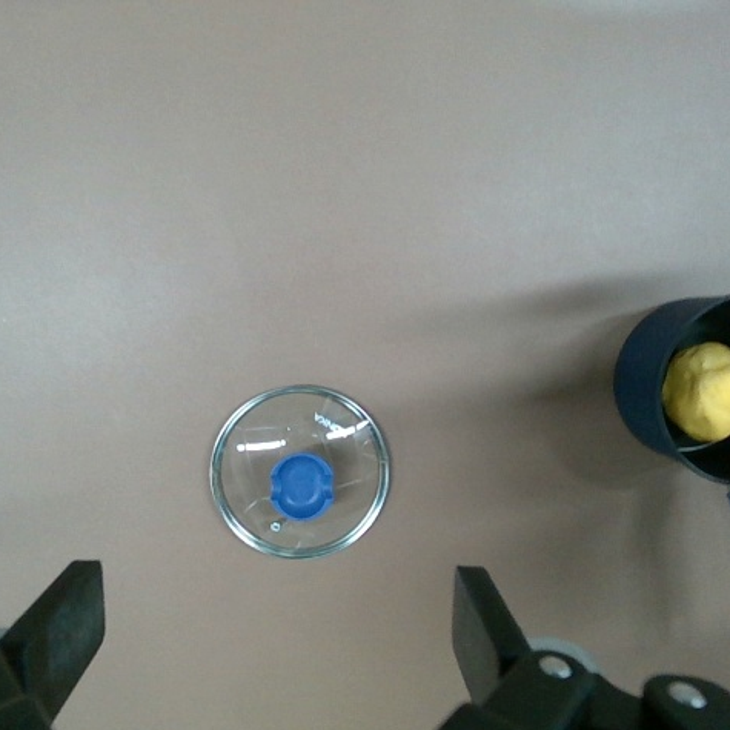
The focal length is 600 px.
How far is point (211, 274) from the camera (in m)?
0.558
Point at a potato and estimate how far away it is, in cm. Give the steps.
Pixel: (706, 389)
Endpoints: (694, 346), (713, 443)
Apparent size = √((713 - 694)² + (443 - 346)²) = 99 px
Actual size ≈ 9.2 cm
Distance = focal length × actual size / apparent size = 600 × 9.2 / 99 = 55.8 cm
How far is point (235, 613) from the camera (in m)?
0.594
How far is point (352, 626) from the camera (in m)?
0.601
